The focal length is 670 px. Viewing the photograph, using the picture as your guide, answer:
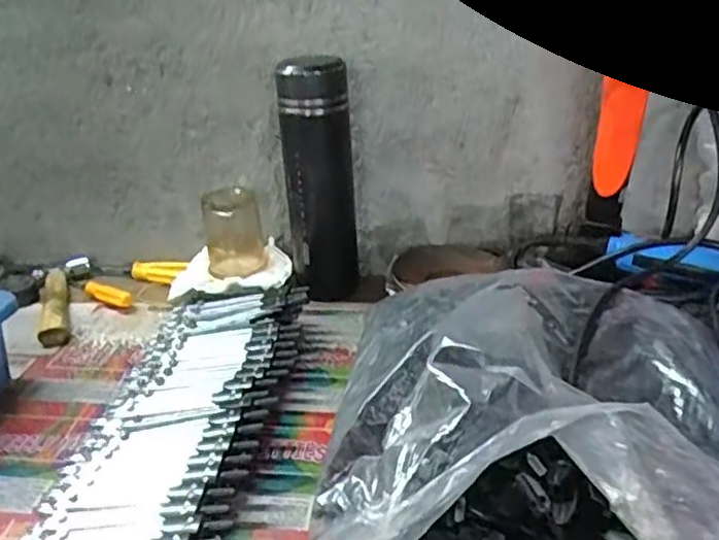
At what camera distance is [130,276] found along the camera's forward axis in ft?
2.312

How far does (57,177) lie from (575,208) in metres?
0.516

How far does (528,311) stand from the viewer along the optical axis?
0.363 meters

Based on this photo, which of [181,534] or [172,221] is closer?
[181,534]

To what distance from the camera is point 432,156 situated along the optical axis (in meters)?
0.656

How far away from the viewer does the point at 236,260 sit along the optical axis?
66.1cm

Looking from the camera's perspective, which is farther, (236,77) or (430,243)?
(430,243)

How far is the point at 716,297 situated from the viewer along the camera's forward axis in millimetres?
503

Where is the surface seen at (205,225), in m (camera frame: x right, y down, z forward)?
(-0.151, -0.044, 0.661)

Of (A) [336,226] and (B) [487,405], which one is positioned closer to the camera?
(B) [487,405]

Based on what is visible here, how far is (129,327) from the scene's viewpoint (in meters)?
0.621

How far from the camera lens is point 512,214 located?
2.202ft

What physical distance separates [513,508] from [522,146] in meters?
0.384

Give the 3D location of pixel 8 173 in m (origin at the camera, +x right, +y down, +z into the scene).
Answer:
(-0.369, -0.101, 0.707)

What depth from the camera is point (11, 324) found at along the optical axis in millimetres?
571

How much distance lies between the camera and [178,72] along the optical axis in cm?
63.6

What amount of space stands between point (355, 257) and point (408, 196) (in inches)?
3.17

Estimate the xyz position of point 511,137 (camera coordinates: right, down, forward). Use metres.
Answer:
(0.145, -0.127, 0.643)

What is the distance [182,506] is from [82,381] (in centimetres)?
20.9

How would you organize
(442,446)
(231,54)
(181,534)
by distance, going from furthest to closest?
(231,54) → (181,534) → (442,446)

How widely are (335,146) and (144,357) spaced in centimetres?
24.8

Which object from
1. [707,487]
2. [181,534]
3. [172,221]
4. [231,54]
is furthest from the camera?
[172,221]

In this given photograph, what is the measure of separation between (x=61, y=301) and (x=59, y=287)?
0.031 meters
